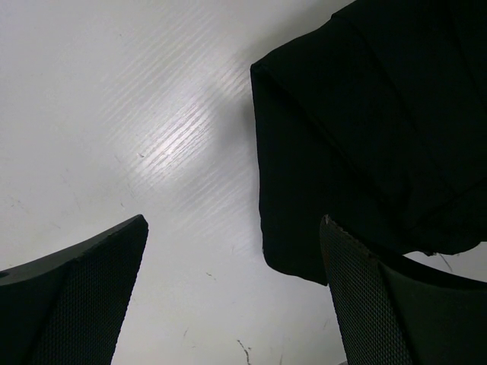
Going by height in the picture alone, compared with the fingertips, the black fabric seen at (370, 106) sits higher.
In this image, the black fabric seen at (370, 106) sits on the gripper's right.
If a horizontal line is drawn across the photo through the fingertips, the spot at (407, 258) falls below it.
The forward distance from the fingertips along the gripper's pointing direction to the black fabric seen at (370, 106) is 91mm.
